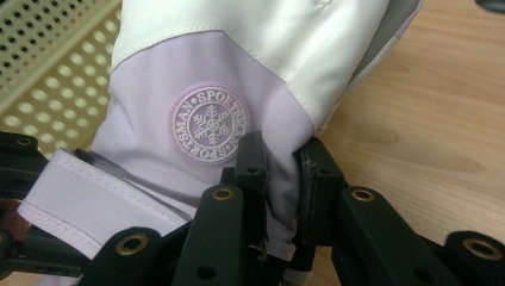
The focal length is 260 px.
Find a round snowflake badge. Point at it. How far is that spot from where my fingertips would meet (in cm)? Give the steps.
Where the fingertips would meet: pixel (272, 157), depth: about 11.2 cm
Round snowflake badge: pixel (210, 124), depth: about 8.7 cm
Ahead = object depth - fingertip depth = 8.7 - 11.2 = -2.5 cm
Right of the fingertips: about -2.3 cm
Down from the fingertips: about -1.3 cm
Straight-line distance = sqrt(ahead^2 + right^2 + down^2) = sqrt((-2.5)^2 + (-2.3)^2 + (-1.3)^2) = 3.6 cm
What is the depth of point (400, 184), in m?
0.174
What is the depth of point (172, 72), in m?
0.084
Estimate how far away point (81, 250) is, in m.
0.077
